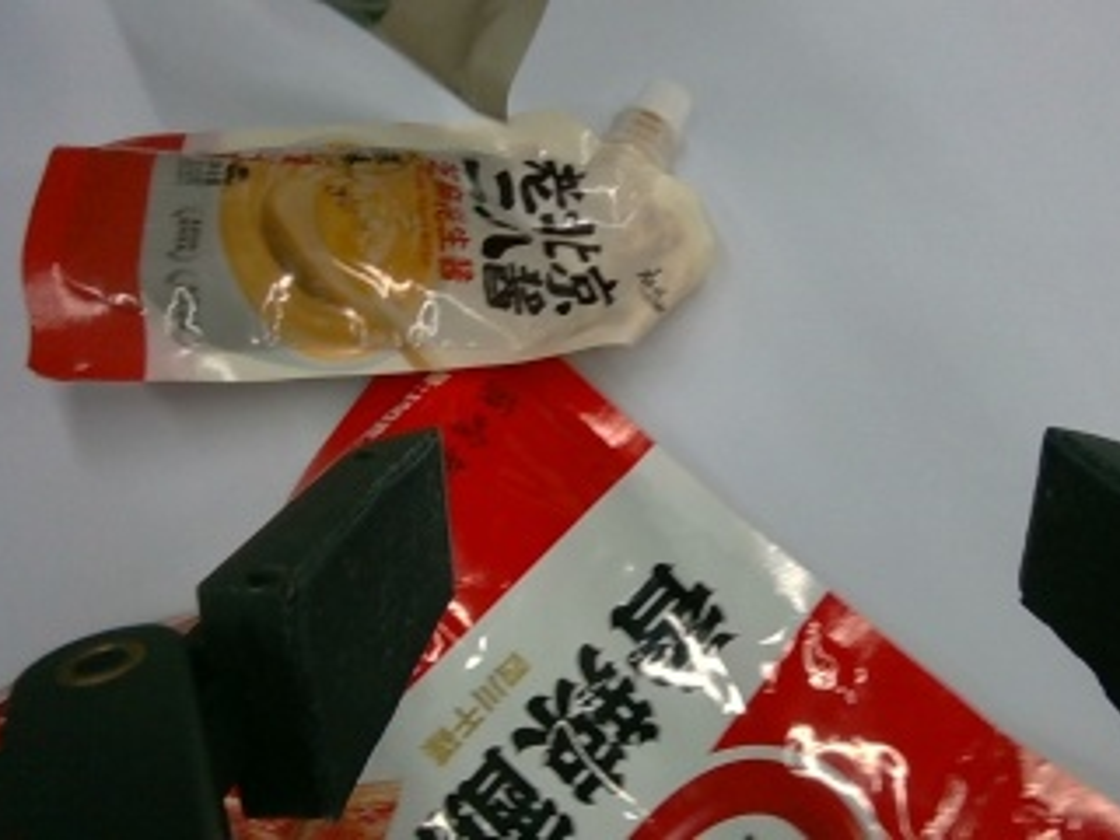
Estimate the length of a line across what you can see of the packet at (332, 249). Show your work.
Actual size ≈ 16.1 cm
Edges: (25, 280), (700, 212)
Size in pixels = √((700 - 25)² + (280 - 212)²) = 678 px
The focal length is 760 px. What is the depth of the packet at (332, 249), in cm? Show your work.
Depth = focal length · actual size / size in pixels = 760 · 16.1 / 678 = 18.0 cm
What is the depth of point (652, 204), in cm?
22.2
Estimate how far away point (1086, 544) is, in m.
0.09
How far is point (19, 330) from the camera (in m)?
0.18
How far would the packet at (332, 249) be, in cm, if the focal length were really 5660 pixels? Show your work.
Depth = focal length · actual size / size in pixels = 5660 · 16.1 / 678 = 134.4 cm
